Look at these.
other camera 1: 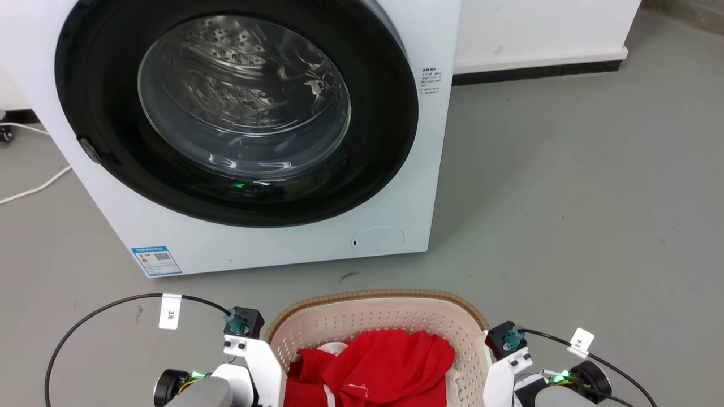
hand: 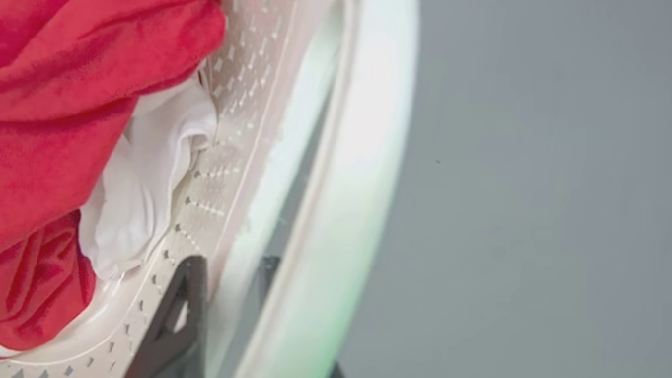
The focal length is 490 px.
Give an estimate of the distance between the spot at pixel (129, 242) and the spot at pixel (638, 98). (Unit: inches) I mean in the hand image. about 21.3 inches
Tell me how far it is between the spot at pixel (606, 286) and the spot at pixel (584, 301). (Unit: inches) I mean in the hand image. about 1.1 inches
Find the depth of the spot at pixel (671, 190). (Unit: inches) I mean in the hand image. about 21.7 inches
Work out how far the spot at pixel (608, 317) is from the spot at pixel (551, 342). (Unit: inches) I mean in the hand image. about 2.5 inches
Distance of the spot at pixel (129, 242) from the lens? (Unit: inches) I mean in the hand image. about 6.9 inches
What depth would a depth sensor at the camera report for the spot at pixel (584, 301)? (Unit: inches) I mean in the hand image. about 20.0 inches
